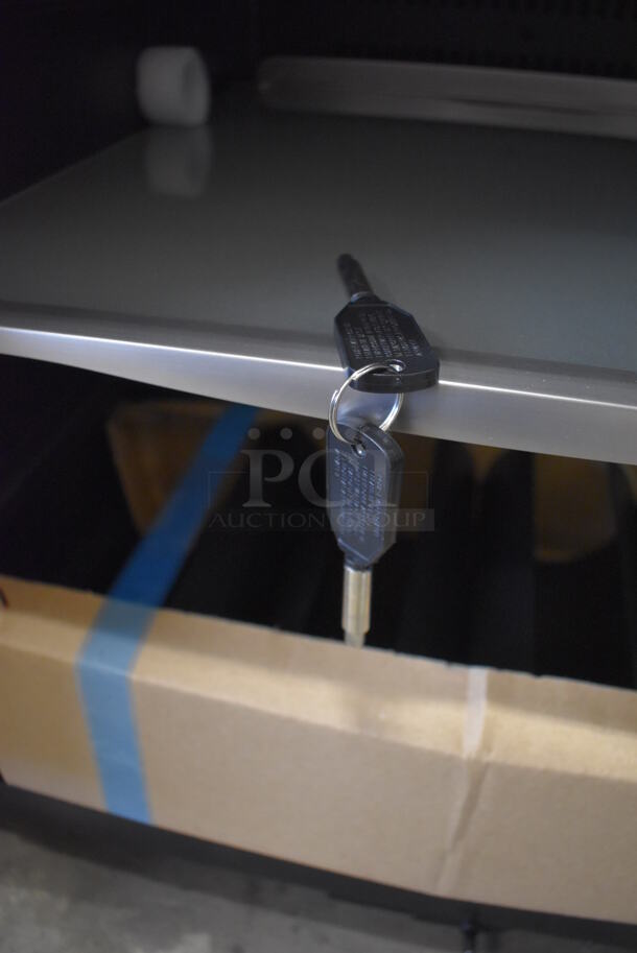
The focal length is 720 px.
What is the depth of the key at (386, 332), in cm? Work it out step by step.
Opposite edges: (339, 255), (408, 393)
Real span ≈ 4.6 cm
Apparent span = √((408 − 339)² + (393 − 255)²) = 154 px
Distance = focal length × real span / apparent span = 720 × 4.6 / 154 = 21.5 cm
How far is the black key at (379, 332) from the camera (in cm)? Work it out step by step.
Opposite edges: (340, 255), (407, 394)
Real span ≈ 4.6 cm
Apparent span = √((407 − 340)² + (394 − 255)²) = 154 px
Distance = focal length × real span / apparent span = 720 × 4.6 / 154 = 21.5 cm
